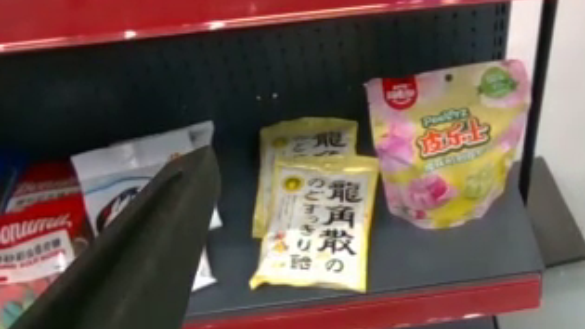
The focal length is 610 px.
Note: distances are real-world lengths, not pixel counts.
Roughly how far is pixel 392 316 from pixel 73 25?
45.5 centimetres

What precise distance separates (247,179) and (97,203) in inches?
7.21

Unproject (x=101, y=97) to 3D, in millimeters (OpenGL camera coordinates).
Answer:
(-244, 86, -866)

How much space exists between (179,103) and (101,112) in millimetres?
104

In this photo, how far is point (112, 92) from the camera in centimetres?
86.0

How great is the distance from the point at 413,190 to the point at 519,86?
0.555 ft

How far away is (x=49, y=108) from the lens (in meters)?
0.88

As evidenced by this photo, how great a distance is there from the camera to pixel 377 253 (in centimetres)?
71.9

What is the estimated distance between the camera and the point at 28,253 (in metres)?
0.77

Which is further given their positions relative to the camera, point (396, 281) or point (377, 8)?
point (396, 281)

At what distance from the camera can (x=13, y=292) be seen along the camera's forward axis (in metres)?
0.75

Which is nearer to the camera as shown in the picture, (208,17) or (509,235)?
(208,17)

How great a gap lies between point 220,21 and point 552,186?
1.12m

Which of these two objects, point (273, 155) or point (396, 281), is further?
point (273, 155)

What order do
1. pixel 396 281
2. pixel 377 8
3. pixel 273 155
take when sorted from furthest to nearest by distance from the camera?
pixel 273 155 > pixel 396 281 > pixel 377 8

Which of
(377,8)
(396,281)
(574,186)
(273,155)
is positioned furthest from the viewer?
(574,186)

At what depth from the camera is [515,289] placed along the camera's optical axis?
2.172ft

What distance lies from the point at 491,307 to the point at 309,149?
316 millimetres

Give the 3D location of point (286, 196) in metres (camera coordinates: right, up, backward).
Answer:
(-0.003, -0.040, -0.766)

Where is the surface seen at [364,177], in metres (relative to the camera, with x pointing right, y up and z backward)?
(0.096, -0.018, -0.778)

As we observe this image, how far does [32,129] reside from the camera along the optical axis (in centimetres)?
90.7

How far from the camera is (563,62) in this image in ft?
5.20

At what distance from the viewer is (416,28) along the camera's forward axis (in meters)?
0.78
